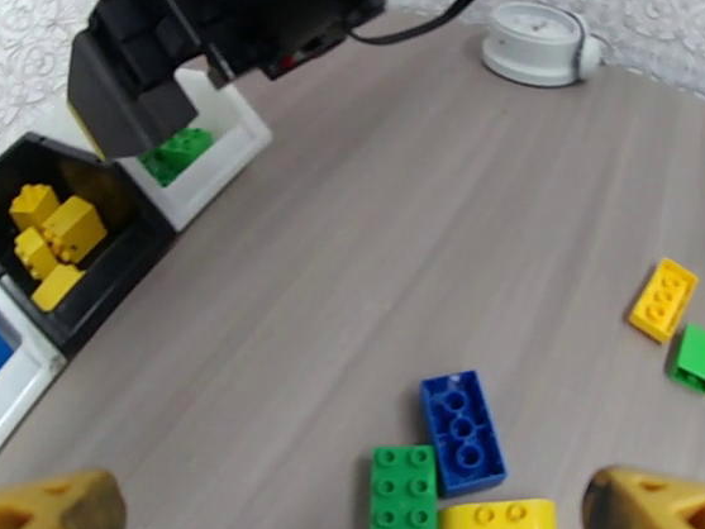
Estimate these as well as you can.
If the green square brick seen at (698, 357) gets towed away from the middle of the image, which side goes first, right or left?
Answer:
right
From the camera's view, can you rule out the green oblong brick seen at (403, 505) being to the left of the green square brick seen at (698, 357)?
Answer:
no
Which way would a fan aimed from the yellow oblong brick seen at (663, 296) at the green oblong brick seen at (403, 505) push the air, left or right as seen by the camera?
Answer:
left
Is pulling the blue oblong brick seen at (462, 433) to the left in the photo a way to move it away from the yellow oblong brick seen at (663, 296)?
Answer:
yes
